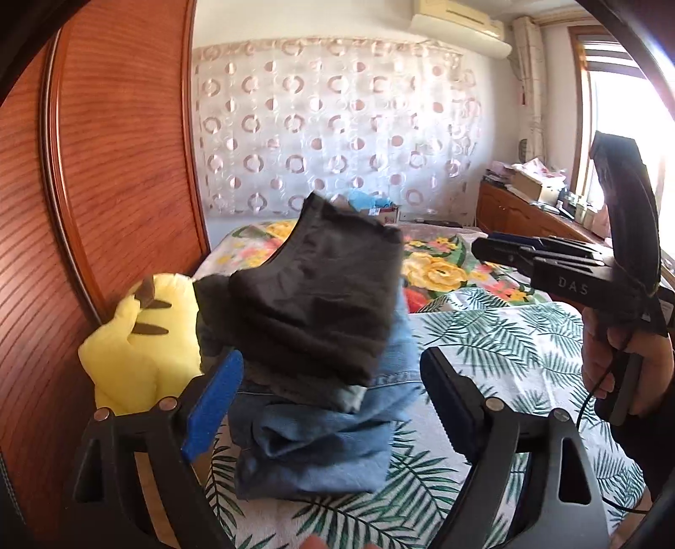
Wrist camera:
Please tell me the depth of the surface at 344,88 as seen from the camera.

146.4 cm

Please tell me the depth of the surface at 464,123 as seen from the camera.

156.0 cm

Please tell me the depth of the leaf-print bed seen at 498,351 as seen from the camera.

30.5 cm

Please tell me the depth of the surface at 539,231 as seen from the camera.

127.3 cm

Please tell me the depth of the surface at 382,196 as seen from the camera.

188.6 cm

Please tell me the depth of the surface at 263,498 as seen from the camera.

16.0 cm

